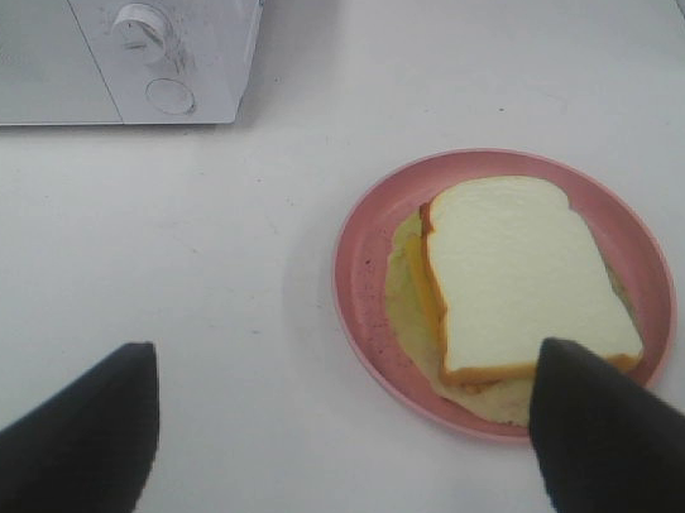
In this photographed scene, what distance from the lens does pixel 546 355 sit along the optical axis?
116 millimetres

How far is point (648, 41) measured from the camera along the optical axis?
56.6cm

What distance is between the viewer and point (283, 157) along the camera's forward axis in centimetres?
50.6

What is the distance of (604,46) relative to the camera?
56.5 cm

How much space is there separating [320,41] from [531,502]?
430mm

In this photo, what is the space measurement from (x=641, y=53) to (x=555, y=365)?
1.774ft

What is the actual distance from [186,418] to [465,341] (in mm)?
173

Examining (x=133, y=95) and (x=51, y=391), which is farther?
(x=133, y=95)

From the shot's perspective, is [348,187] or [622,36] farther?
[622,36]

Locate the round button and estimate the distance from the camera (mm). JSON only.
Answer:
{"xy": [169, 95], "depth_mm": 484}

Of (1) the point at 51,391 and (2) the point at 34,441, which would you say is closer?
(2) the point at 34,441

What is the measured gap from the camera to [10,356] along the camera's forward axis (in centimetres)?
41.8

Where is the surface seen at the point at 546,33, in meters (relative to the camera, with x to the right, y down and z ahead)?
(0.190, -0.207, 0.579)

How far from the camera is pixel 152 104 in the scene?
0.49 meters

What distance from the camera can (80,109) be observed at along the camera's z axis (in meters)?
0.50

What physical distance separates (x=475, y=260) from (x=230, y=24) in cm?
26.5

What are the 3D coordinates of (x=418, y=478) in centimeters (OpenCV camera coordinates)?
(4.2, 12.3, 36.0)

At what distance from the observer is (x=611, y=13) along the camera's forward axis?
0.59 metres
